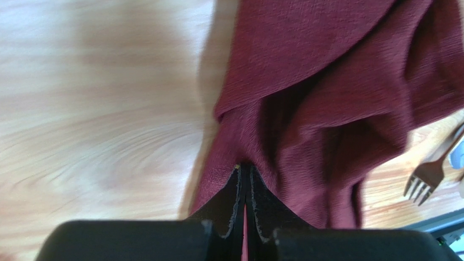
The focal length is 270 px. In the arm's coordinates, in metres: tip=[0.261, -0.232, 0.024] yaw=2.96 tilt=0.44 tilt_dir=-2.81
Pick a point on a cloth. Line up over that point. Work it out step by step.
Cloth: pixel (351, 71)
Going straight down, the gripper lands at: (235, 152)
Offset right in the picture ≈ 0.058 m
Offset up in the picture ≈ 0.048 m
Picture right, in the arm's axes = (cos(yaw), sin(yaw)) = (cos(2.96), sin(2.96)) = (-0.984, 0.181)
Picture up, in the arm's axes = (-sin(yaw), cos(yaw)) = (-0.181, -0.984)
Move = offset right × picture right + offset up × picture up = 0.058 × (-0.984, 0.181) + 0.048 × (-0.181, -0.984) = (-0.066, -0.037) m
New position = tip + move = (0.261, -0.232) + (-0.066, -0.037) = (0.195, -0.269) m
Length of the move = √((-0.066)² + (-0.037)²) = 0.076 m
Already lined up (within 0.02 m)? 0.076 ≥ 0.02, so no
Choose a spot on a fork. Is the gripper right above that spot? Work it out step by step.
Fork: pixel (425, 178)
Going straight down, the gripper lands at: (235, 152)
Offset right in the picture ≈ 0.192 m
Offset up in the picture ≈ -0.087 m
Picture right, in the arm's axes = (cos(yaw), sin(yaw)) = (cos(2.96), sin(2.96)) = (-0.984, 0.181)
Picture up, in the arm's axes = (-sin(yaw), cos(yaw)) = (-0.181, -0.984)
Move = offset right × picture right + offset up × picture up = 0.192 × (-0.984, 0.181) + (-0.087) × (-0.181, -0.984) = (-0.173, 0.120) m
New position = tip + move = (0.261, -0.232) + (-0.173, 0.120) = (0.088, -0.112) m
Length of the move = √((-0.173)² + 0.120²) = 0.211 m
Lined up (within 0.02 m)? 0.211 ≥ 0.02, so no
